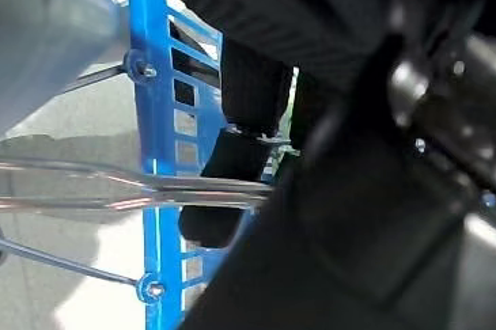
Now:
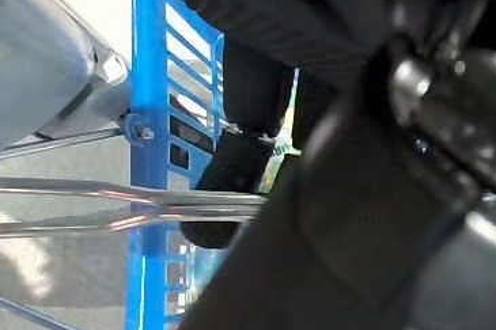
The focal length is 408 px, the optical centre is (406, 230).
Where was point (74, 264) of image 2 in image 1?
[92, 194]
